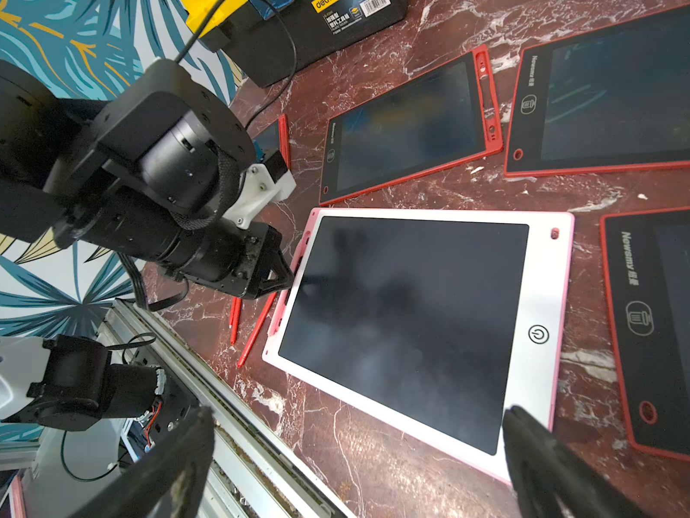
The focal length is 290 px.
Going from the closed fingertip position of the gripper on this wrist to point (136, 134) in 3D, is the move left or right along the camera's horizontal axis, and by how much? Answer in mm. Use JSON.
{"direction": "left", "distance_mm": 121}

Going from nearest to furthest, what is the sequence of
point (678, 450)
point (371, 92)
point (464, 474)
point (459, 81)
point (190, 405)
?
point (678, 450), point (464, 474), point (459, 81), point (190, 405), point (371, 92)

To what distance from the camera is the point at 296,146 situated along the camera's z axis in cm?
47.2

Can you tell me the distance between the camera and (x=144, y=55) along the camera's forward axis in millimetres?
605

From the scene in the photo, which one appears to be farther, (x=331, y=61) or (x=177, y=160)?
(x=331, y=61)

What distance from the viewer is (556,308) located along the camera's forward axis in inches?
8.16

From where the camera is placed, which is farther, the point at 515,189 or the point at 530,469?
the point at 515,189

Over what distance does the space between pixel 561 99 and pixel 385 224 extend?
194 mm

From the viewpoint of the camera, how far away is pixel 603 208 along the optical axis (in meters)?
0.21

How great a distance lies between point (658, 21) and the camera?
0.23 m

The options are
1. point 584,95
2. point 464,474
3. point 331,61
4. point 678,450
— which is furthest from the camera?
point 331,61

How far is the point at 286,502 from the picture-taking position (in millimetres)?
280

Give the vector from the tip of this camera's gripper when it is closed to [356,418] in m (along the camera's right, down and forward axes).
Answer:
(0.007, 0.086, 0.171)

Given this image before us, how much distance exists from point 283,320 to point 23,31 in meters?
0.62

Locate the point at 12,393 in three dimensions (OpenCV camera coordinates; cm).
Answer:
(-32.2, 12.2, 29.6)

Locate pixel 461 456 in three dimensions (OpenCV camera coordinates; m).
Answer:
(0.085, 0.134, 0.211)

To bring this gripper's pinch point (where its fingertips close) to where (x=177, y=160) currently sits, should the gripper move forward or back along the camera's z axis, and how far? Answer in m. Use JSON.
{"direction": "forward", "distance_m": 0.080}

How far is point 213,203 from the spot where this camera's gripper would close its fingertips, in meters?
0.16

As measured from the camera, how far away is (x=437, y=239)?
0.28m

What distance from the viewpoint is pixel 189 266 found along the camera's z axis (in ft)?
0.79

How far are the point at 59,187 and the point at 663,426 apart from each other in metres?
0.36

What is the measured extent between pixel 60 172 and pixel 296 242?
24.5 centimetres

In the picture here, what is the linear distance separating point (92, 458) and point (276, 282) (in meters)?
0.43

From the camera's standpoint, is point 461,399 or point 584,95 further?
point 584,95

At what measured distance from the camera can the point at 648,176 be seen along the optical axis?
8.06 inches

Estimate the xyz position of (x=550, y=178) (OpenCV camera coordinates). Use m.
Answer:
(0.177, -0.065, 0.243)

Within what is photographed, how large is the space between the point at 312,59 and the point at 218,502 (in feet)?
2.01
